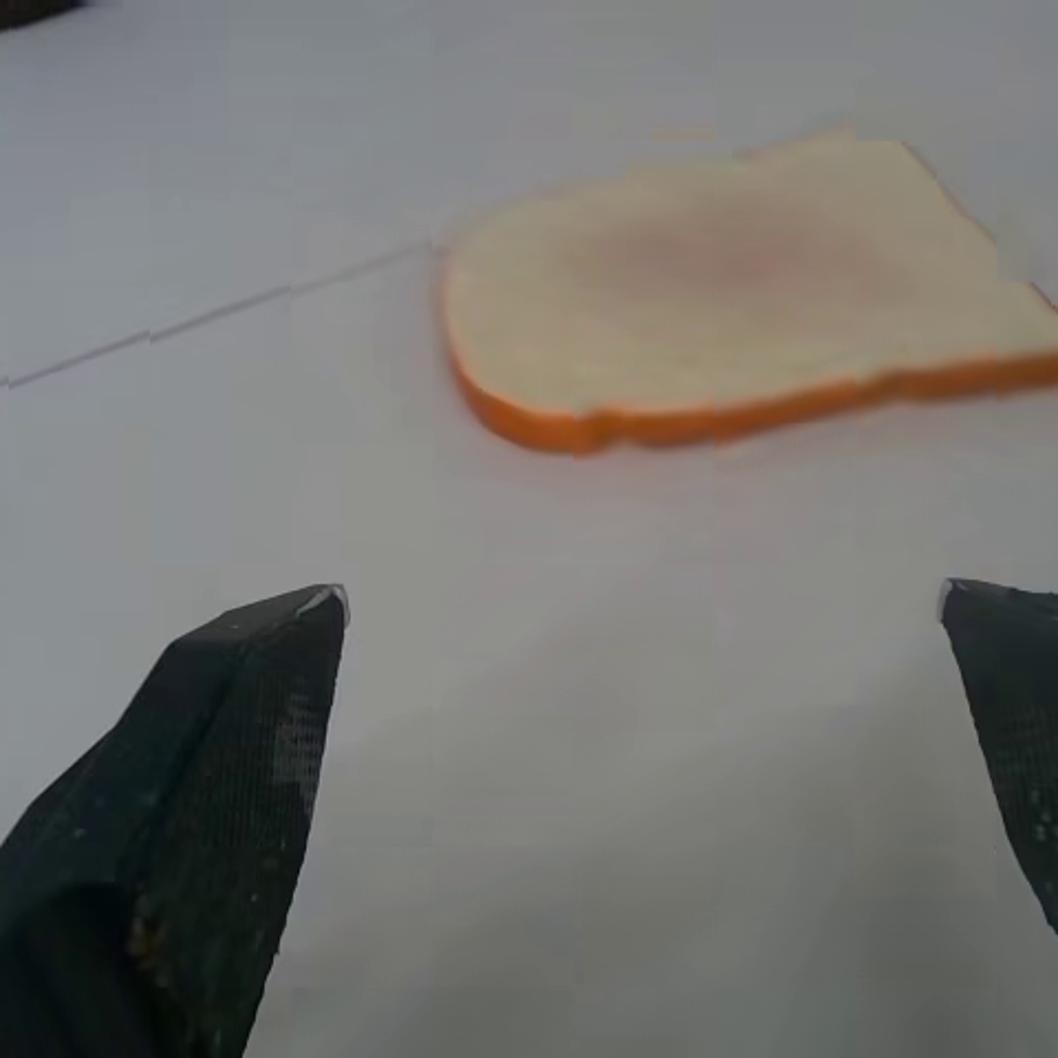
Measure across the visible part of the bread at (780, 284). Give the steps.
Real size ~ 13.9 cm
Endpoints: (445, 340), (998, 249)
Size in the image = sqrt((998 - 445)**2 + (340 - 249)**2) = 560 px
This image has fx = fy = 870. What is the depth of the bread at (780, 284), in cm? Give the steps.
Depth = focal length * real size / size in the image = 870 * 13.9 / 560 = 21.6 cm
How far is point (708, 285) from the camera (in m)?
0.215
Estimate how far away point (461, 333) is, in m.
0.212
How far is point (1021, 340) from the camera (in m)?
0.191
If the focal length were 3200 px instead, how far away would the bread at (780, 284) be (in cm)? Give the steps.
Depth = focal length * real size / size in the image = 3200 * 13.9 / 560 = 79.4 cm
